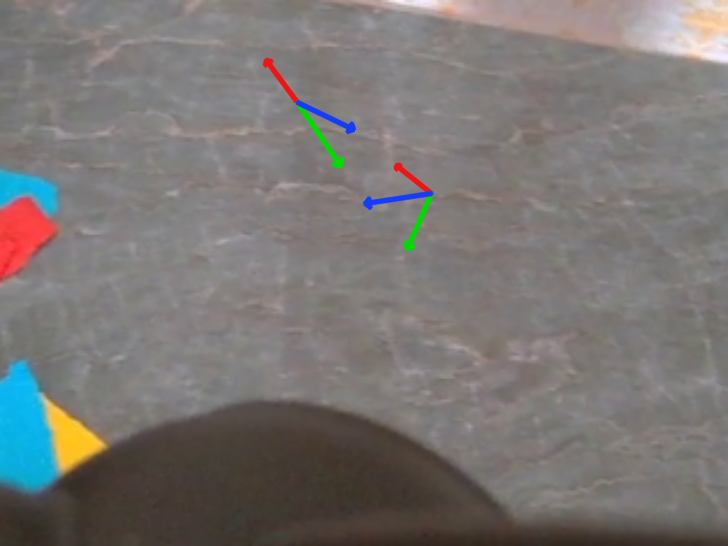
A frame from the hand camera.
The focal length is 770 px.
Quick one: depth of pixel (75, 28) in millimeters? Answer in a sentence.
The depth is 423 mm.
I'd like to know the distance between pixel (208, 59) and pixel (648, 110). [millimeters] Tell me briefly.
approx 240 mm
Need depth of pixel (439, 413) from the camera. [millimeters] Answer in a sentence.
I'd say 308 mm.
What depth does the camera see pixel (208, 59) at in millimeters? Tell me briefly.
416 mm.
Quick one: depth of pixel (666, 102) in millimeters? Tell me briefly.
Around 425 mm.
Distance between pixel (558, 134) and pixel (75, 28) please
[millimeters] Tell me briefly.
About 275 mm apart.
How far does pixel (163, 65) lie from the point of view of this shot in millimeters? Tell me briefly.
Close to 411 mm.
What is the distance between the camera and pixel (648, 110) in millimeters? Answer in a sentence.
The depth is 420 mm.
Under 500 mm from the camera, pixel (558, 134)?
yes
